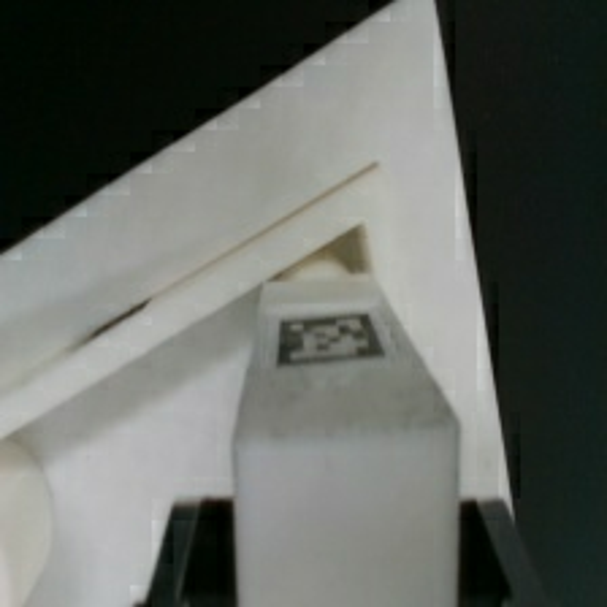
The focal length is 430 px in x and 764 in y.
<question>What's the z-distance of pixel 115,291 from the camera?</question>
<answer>12.2 centimeters</answer>
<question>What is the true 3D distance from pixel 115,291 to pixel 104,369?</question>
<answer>1.4 centimeters</answer>
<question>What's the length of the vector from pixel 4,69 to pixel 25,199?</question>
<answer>2.5 centimeters</answer>
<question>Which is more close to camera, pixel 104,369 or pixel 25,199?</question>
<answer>pixel 104,369</answer>
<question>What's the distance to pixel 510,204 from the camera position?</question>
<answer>14.5 centimeters</answer>
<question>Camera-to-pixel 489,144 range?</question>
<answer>14.3 centimeters</answer>
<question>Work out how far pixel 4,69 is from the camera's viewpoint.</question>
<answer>14.1 centimeters</answer>
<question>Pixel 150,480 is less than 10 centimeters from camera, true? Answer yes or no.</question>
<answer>no</answer>
